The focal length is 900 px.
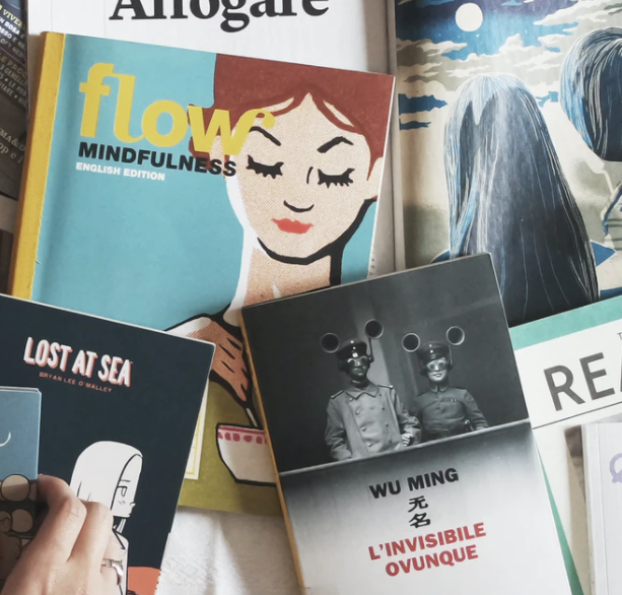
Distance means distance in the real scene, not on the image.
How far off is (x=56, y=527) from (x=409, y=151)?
0.39m

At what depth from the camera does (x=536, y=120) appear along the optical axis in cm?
72

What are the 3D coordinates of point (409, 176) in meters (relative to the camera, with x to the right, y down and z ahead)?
(0.08, -0.09, 0.71)

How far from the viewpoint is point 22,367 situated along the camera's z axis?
639mm

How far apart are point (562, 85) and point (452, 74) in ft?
0.29

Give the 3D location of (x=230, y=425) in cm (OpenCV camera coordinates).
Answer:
(-6, 10, 68)

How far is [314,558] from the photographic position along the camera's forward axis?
0.67 meters

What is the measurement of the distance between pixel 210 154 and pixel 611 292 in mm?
331

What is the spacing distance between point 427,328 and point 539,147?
17cm

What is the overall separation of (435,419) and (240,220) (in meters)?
0.21

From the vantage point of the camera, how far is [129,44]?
679 millimetres

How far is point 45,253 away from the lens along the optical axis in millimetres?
657

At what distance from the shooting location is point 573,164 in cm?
73

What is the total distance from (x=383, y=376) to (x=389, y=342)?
3cm

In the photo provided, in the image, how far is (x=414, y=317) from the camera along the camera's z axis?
69cm

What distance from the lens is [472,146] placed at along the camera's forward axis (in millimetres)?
714

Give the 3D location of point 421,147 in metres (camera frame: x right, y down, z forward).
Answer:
(0.08, -0.12, 0.71)

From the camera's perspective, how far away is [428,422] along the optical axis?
2.27 feet
